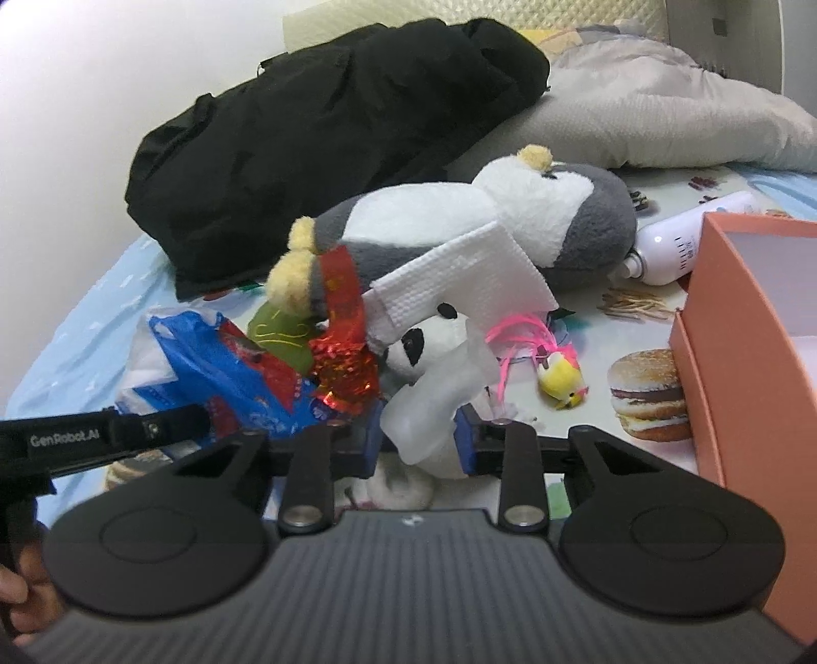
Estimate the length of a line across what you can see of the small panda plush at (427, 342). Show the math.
Actual span ~ 5.6 cm
Endpoints: (393, 370), (463, 314)
Span in the image = sqrt((463 - 393)**2 + (370 - 314)**2) = 90 px
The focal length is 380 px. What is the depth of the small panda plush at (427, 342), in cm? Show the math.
Distance = focal length * actual span / span in the image = 380 * 5.6 / 90 = 23.6 cm
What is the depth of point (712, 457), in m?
0.162
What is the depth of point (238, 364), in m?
0.188
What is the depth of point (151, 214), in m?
0.441
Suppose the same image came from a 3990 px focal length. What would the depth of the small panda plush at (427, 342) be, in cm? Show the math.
Distance = focal length * actual span / span in the image = 3990 * 5.6 / 90 = 248.3 cm
